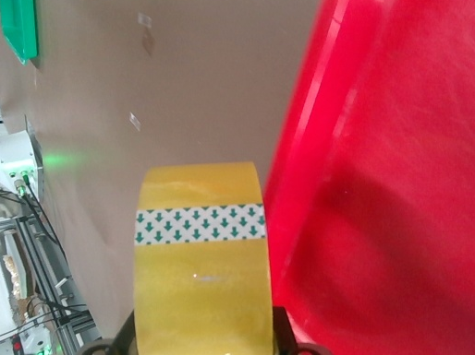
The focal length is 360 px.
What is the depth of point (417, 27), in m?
0.19
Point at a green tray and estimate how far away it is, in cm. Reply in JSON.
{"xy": [22, 44], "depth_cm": 83.9}
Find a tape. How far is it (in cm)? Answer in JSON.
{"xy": [202, 294], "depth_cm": 11.9}
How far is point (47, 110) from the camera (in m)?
0.87
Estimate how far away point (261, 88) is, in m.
0.29
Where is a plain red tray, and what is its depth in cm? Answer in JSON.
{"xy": [397, 193], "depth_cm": 21.2}
